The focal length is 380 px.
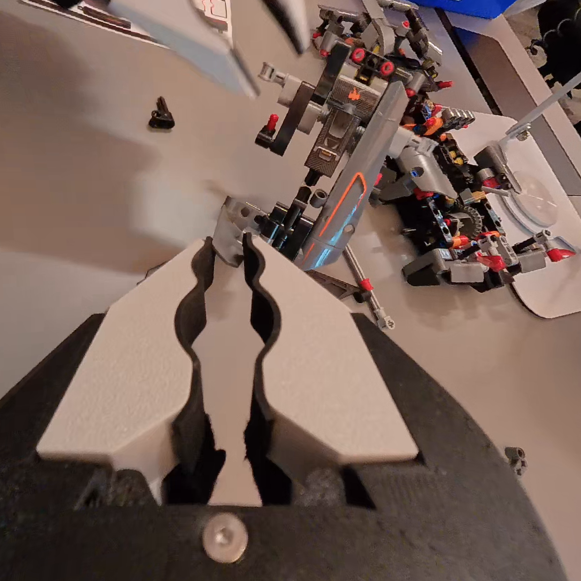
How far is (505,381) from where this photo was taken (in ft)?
1.011

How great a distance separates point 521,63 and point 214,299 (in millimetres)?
605

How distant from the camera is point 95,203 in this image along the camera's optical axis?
7.58 inches

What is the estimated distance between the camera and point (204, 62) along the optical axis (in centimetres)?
14.4

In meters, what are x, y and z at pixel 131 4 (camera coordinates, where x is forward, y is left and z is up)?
(0.122, 0.056, 0.101)

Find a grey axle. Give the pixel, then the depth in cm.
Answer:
(366,288), 26.3 cm

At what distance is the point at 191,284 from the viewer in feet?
0.329

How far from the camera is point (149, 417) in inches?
2.61

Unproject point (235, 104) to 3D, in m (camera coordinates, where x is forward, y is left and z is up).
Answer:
(0.273, 0.043, 0.139)

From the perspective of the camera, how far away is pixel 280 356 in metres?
0.083

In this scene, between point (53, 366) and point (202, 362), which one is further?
point (202, 362)

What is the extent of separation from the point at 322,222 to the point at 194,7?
0.114 metres

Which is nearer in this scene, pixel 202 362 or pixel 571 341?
pixel 202 362

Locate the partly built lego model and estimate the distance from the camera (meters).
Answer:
(363, 137), 0.196 meters

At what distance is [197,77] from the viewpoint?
0.865 ft

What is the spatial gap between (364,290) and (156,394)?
207mm

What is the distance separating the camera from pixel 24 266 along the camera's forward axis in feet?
0.535

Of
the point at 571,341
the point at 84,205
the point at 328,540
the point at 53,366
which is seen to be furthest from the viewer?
the point at 571,341

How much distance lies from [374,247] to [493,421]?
14.1 cm
